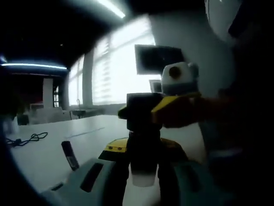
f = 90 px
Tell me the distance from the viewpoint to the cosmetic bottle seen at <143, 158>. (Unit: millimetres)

82 mm.

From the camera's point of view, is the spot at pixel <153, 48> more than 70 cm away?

Yes.

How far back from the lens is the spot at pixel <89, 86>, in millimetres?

2275 mm.

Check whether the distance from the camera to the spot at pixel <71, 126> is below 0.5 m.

No.

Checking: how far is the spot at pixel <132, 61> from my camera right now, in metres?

1.548 m.

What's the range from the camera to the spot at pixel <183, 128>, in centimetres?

43.1 cm.

